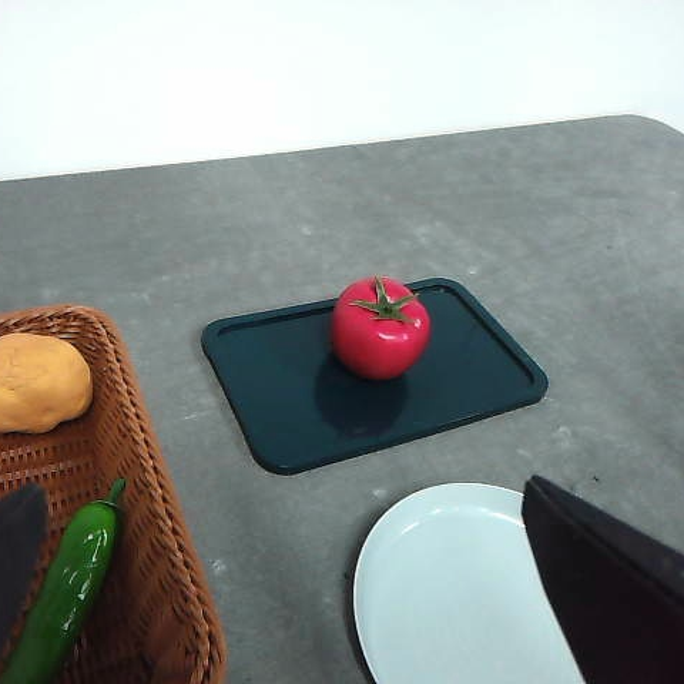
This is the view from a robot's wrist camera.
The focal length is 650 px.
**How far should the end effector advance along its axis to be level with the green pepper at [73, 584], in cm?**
17.3 centimeters ahead.

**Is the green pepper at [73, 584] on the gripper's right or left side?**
Pretty sure it's left.

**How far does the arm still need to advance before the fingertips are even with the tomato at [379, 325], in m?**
0.364 meters in the pointing direction.

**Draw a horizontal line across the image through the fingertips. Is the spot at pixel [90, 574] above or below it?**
The spot at pixel [90, 574] appears below the fingertips in the image.

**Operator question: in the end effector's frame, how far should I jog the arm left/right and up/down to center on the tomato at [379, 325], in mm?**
The in-plane displacement from the gripper axis to the tomato at [379, 325] amounts to 70 millimeters to the right and 90 millimeters down.

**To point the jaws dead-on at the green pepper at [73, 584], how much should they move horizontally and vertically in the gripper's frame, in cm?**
Move 11.4 centimeters to the left and 17.0 centimeters down.

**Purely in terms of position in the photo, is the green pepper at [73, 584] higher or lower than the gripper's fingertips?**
In the photo, the green pepper at [73, 584] appears lower than the gripper's fingertips.

